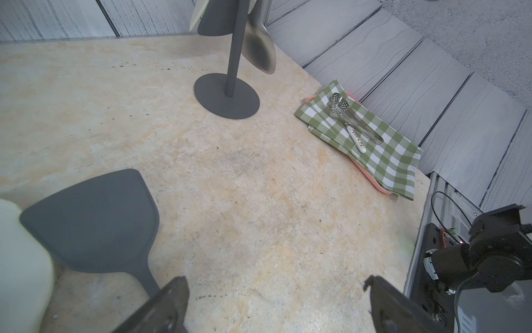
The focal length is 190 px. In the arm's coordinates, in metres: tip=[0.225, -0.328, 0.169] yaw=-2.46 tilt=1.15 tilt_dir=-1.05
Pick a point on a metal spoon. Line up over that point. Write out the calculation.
Metal spoon: pixel (261, 42)
Going straight down, the gripper lands at: (225, 308)
Offset right in the picture ≈ -0.012 m, ignoring height (the point only appears right of the landing spot because of the viewpoint)
Offset up in the picture ≈ 0.360 m
Picture right, in the arm's axes = (cos(yaw), sin(yaw)) = (cos(-2.46), sin(-2.46)) = (-0.777, -0.630)
Picture up, in the arm's axes = (-sin(yaw), cos(yaw)) = (0.630, -0.777)
Move = offset right × picture right + offset up × picture up = -0.012 × (-0.777, -0.630) + 0.360 × (0.630, -0.777) = (0.236, -0.272) m
New position = tip + move = (0.225, -0.328) + (0.236, -0.272) = (0.461, -0.600) m
Length of the move = √(0.236² + (-0.272)²) = 0.360 m
Already lined up (within 0.02 m)? 0.360 ≥ 0.02, so no
